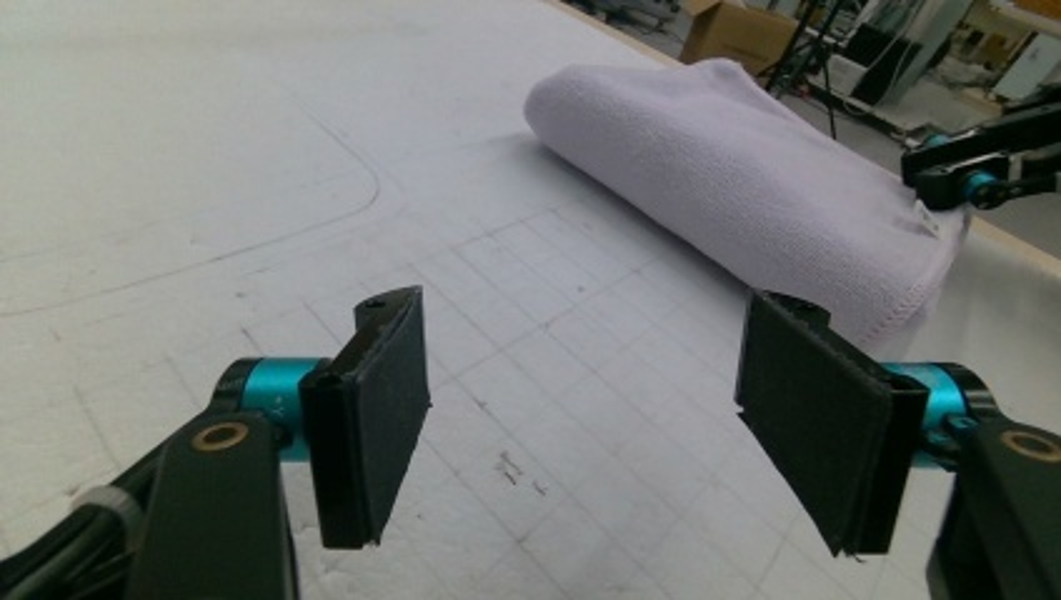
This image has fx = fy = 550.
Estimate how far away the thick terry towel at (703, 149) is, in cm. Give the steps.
True size: about 17.7 cm
Endpoints: (573, 67), (934, 296)
Apparent size = sqrt((934 - 573)^2 + (296 - 67)^2) = 428 px
Distance = focal length * true size / apparent size = 550 * 17.7 / 428 = 22.7 cm
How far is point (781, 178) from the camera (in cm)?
22.4
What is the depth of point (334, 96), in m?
0.271
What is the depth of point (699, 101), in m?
0.293
